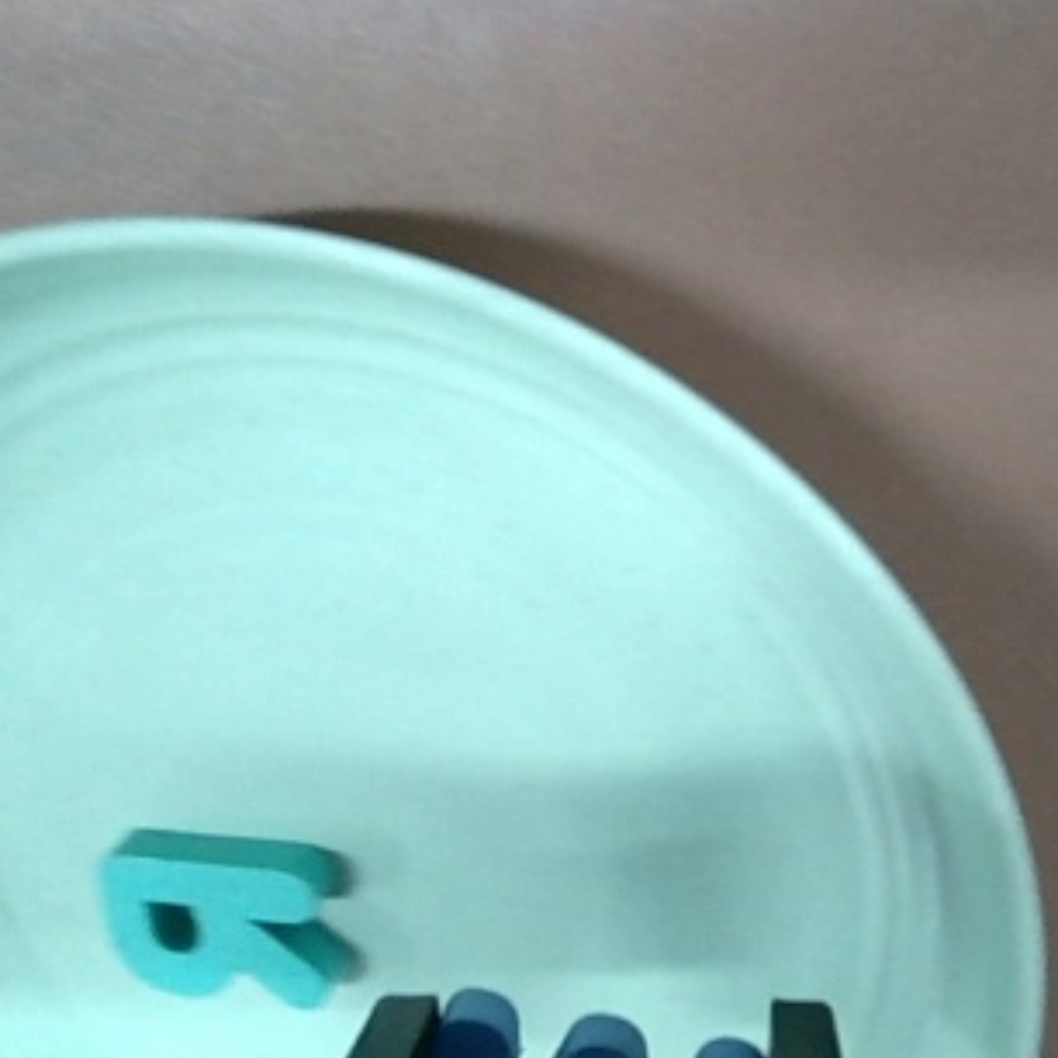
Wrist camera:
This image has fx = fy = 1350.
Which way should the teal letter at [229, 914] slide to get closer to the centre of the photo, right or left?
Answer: Right
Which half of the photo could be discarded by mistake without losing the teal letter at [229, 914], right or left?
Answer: Right
